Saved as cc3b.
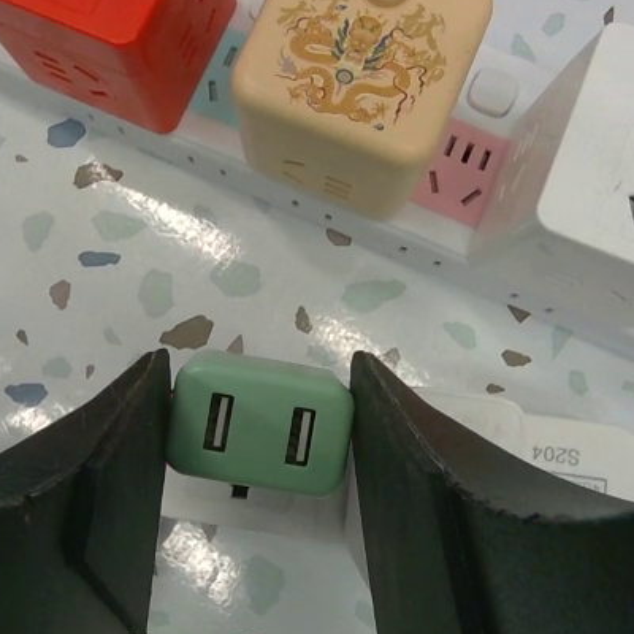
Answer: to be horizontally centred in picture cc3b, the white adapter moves left.
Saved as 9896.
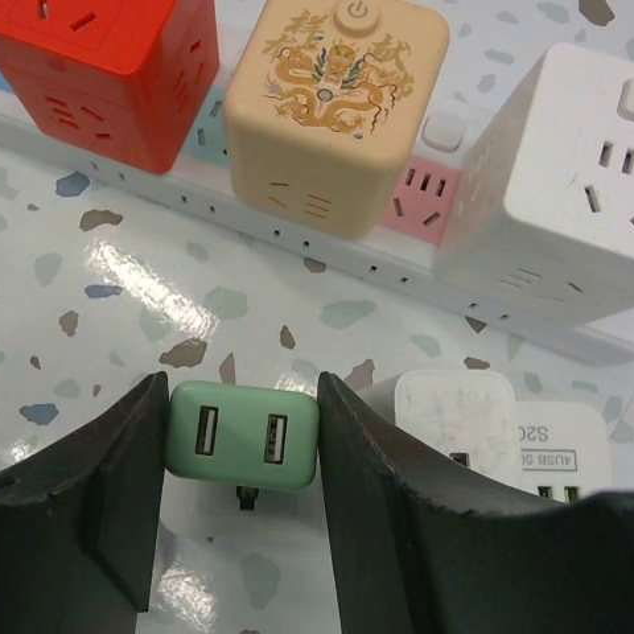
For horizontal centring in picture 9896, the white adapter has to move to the left.
